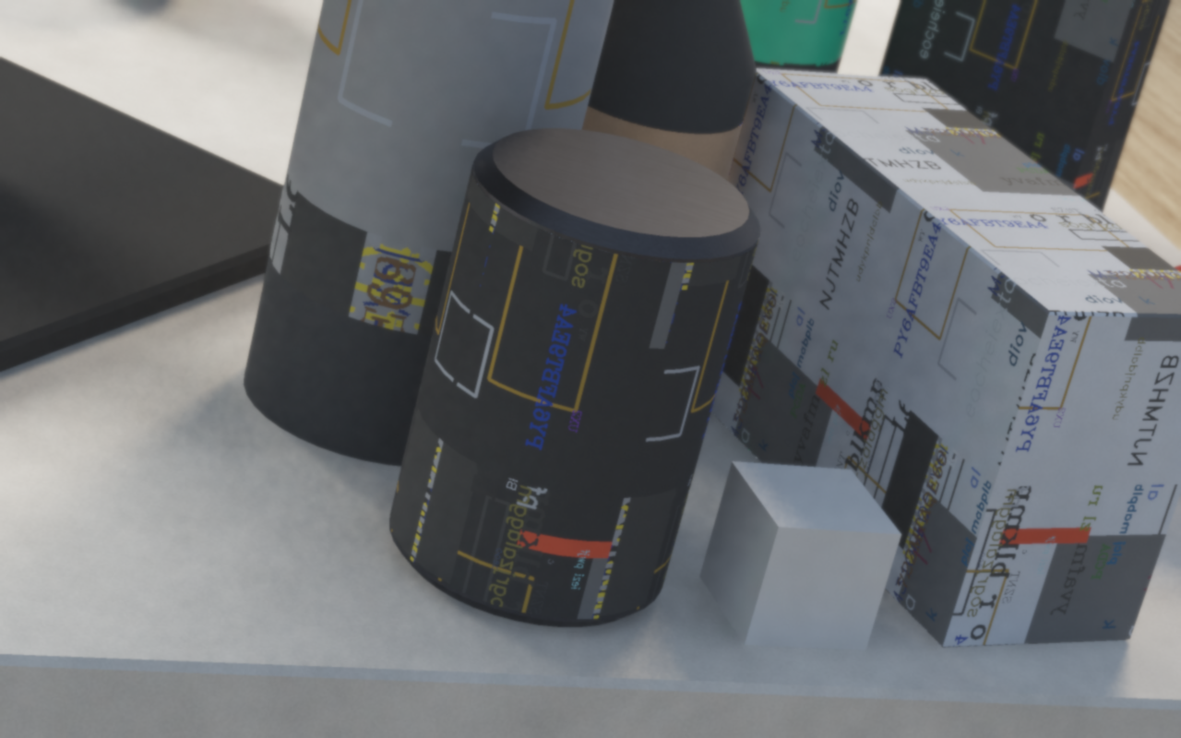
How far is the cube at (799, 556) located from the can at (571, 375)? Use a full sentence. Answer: The actual distance between the cube at (799, 556) and the can at (571, 375) is close to 8.5 centimetres.
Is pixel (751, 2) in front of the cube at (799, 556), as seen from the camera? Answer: No
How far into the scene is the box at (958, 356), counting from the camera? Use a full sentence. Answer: The depth of the box at (958, 356) is 85.4 centimetres.
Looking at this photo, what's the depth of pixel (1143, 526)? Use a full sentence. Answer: The depth at pixel (1143, 526) is 87.1 centimetres.
